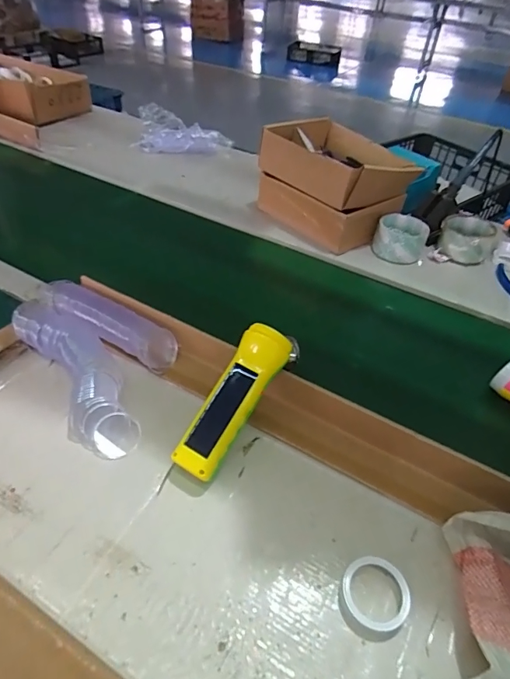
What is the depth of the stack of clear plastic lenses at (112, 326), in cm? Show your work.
Edges: (51, 282), (175, 361)
Physical span ≈ 17.9 cm
Apparent span = √((175 − 51)² + (361 − 282)²) = 147 px
Focal length ≈ 430 px
Depth = focal length × physical span / apparent span = 430 × 17.9 / 147 = 52.4 cm
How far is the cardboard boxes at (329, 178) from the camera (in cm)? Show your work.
Edges: (261, 133), (400, 210)
Physical span ≈ 28.7 cm
Apparent span = √((400 − 261)² + (210 − 133)²) = 159 px
Depth = focal length × physical span / apparent span = 430 × 28.7 / 159 = 77.6 cm
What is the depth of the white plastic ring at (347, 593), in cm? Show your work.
Edges: (375, 556), (375, 633)
Physical span ≈ 6.1 cm
Apparent span = 633 − 556 = 77 px
Depth = focal length × physical span / apparent span = 430 × 6.1 / 77 = 34.1 cm
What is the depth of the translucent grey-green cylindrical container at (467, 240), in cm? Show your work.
Edges: (438, 240), (497, 240)
Physical span ≈ 10.2 cm
Apparent span = 497 − 438 = 59 px
Depth = focal length × physical span / apparent span = 430 × 10.2 / 59 = 74.3 cm
